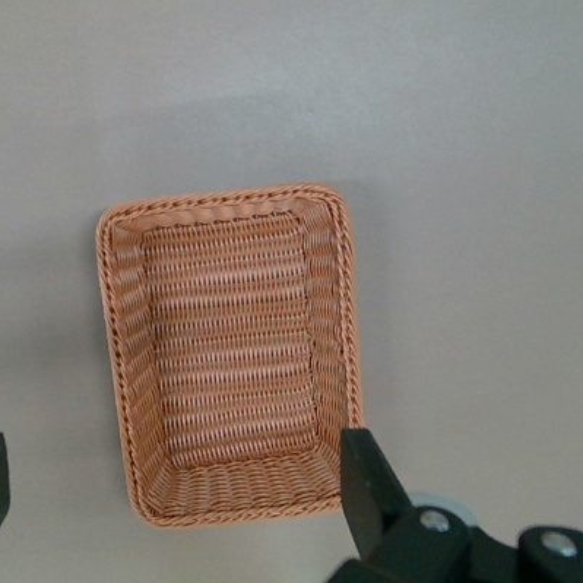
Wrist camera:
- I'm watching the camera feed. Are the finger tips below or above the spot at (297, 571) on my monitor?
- above
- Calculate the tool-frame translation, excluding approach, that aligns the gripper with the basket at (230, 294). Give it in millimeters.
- right by 34 millimeters; down by 55 millimeters
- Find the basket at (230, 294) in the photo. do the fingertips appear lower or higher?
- lower
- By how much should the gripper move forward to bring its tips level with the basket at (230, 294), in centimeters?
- 43.6 centimeters
